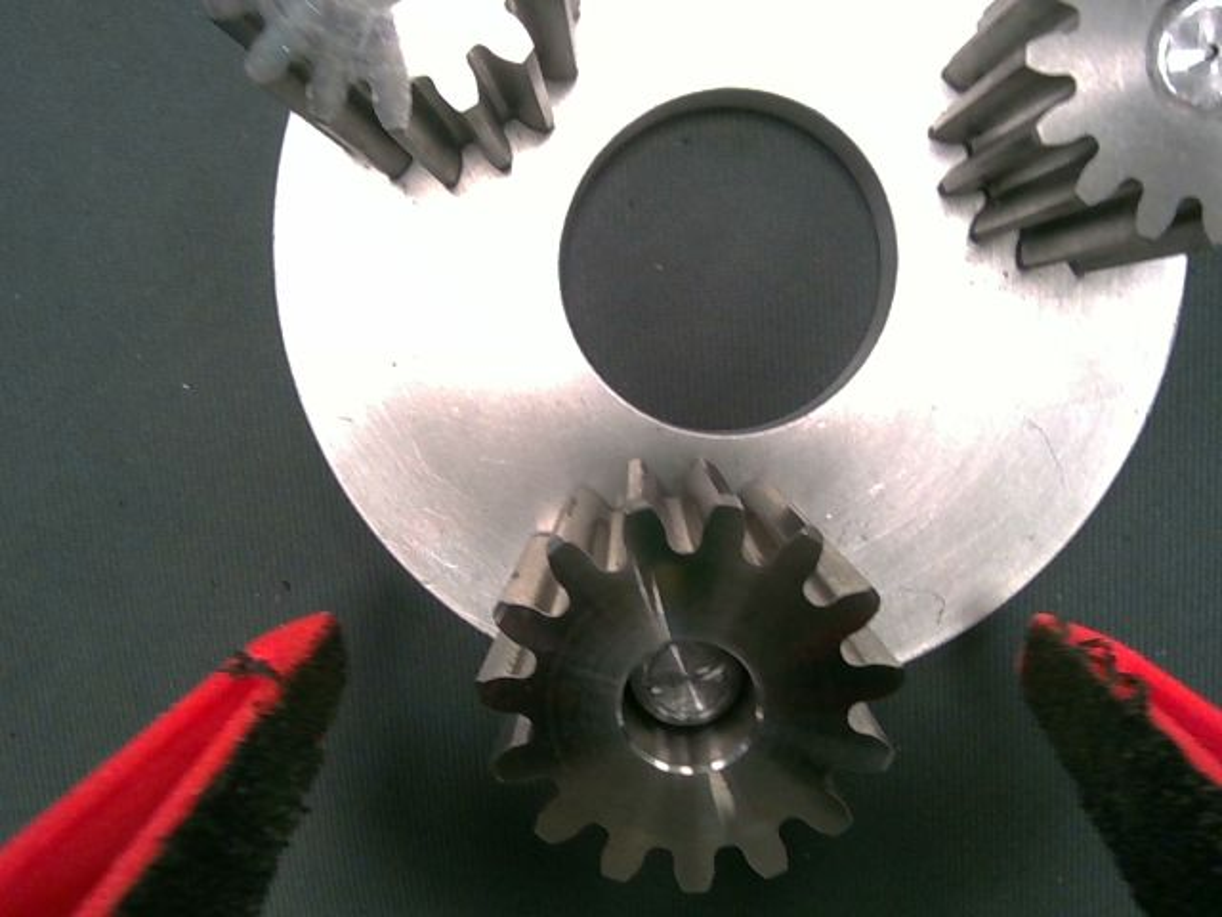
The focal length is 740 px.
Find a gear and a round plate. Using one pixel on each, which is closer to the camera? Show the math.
Gear: at (684, 663), depth ≈ 9.0 cm
Round plate: at (951, 467), depth ≈ 11.2 cm
Comparison: 9.0 < 11.2
Answer: gear
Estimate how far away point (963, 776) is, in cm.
12.9
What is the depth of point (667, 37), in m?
0.10
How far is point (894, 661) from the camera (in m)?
0.09
